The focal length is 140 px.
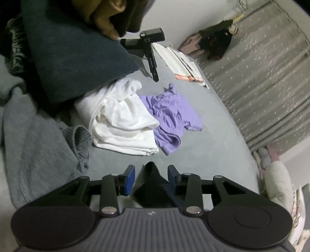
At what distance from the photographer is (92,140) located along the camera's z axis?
0.647ft

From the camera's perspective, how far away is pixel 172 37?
1.760 metres

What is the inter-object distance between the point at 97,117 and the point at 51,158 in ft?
0.286

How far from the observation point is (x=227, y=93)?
2.059 m

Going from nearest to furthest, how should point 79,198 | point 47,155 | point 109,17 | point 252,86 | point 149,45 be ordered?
point 79,198 < point 47,155 < point 109,17 < point 149,45 < point 252,86

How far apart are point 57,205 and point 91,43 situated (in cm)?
18.3

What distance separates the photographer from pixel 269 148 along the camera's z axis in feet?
5.930

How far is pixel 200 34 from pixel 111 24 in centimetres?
222.9

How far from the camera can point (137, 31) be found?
0.237m

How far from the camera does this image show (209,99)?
93.3cm

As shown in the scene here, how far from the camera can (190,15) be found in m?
1.382

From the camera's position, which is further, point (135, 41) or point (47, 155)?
point (135, 41)

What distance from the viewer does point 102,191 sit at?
0.076 meters

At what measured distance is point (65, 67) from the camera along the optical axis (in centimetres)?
11.5

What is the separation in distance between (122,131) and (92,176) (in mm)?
89

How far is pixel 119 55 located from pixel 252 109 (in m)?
2.369

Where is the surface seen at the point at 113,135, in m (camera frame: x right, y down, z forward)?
(-0.063, 0.001, 0.228)

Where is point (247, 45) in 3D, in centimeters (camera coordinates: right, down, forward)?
(154.8, -145.0, 162.9)

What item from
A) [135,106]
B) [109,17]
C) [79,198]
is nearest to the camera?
[79,198]

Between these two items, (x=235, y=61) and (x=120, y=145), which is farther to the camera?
(x=235, y=61)

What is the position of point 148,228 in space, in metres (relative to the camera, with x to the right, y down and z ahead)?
(-0.001, 0.037, 0.048)

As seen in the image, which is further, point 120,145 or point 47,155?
point 120,145

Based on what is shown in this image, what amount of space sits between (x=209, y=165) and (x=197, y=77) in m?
0.768
